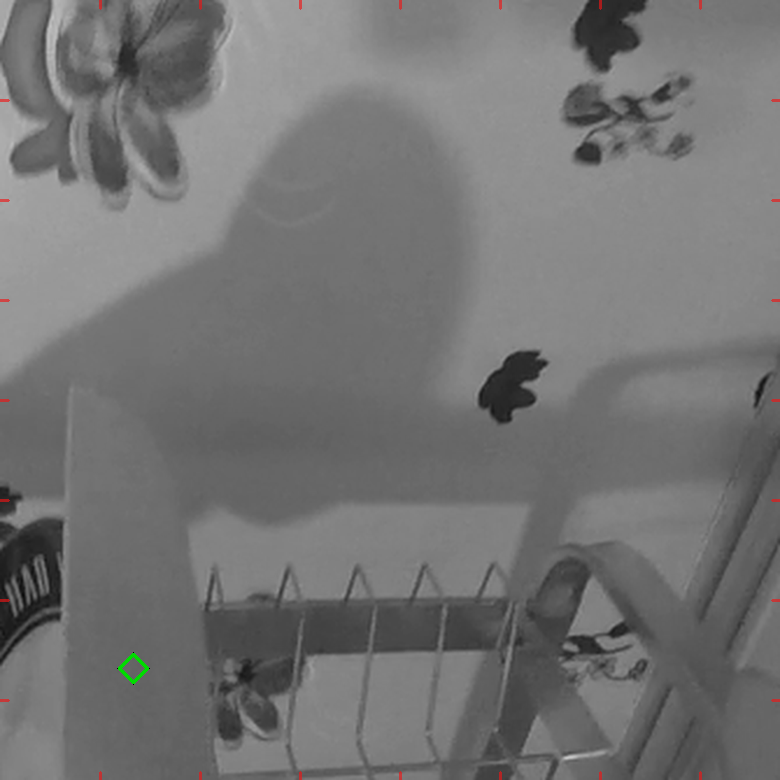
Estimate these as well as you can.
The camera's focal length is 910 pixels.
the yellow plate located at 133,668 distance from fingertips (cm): 7.0
